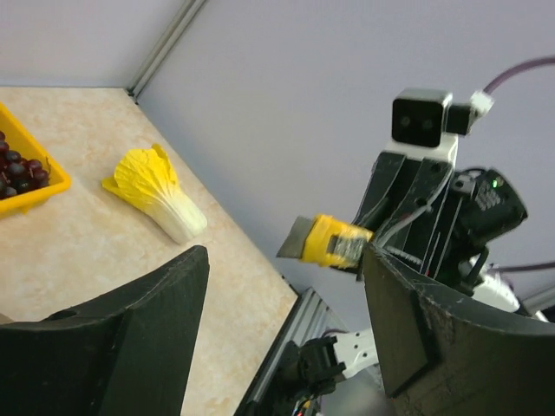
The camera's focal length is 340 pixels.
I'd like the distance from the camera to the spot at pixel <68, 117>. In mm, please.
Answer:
678 millimeters
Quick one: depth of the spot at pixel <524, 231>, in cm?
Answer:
74 centimeters
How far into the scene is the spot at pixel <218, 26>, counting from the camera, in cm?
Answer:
81 centimeters
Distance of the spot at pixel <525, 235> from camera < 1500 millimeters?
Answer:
Yep
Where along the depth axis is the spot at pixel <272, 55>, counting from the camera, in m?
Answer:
0.79 meters
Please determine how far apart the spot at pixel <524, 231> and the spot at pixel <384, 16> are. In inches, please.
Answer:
22 inches
